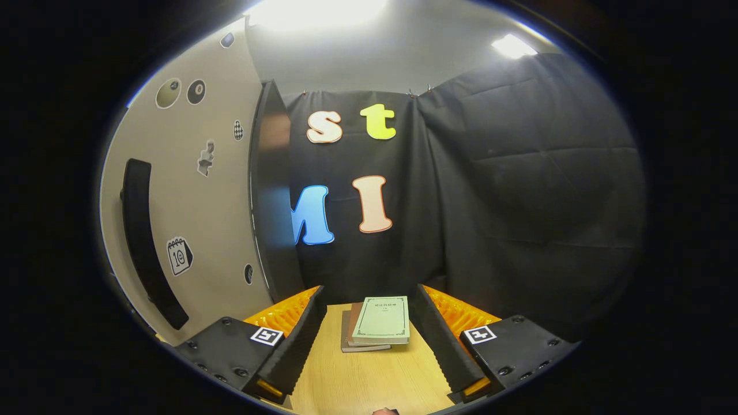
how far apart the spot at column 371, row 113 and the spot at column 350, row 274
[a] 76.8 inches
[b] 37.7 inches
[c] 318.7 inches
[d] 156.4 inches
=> [b] 37.7 inches
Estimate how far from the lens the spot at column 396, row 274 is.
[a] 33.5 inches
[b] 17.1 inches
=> [a] 33.5 inches
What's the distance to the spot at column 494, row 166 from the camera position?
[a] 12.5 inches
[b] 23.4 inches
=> [b] 23.4 inches
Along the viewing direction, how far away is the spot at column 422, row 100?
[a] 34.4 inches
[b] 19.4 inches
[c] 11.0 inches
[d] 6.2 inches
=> [a] 34.4 inches
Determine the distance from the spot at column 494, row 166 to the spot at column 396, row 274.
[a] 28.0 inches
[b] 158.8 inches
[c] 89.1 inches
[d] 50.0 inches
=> [a] 28.0 inches
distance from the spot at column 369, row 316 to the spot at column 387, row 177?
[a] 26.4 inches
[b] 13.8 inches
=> [a] 26.4 inches
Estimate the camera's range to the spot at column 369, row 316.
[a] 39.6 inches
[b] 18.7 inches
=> [b] 18.7 inches
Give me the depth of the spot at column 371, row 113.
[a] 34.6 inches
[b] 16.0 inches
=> [a] 34.6 inches
